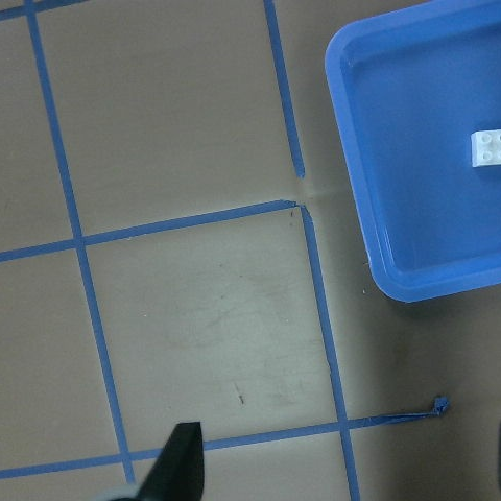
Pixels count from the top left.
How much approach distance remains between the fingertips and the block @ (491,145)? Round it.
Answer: 0.31 m
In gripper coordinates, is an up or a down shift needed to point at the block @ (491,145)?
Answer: up
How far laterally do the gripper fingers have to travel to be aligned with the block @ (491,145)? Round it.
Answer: right 0.15 m
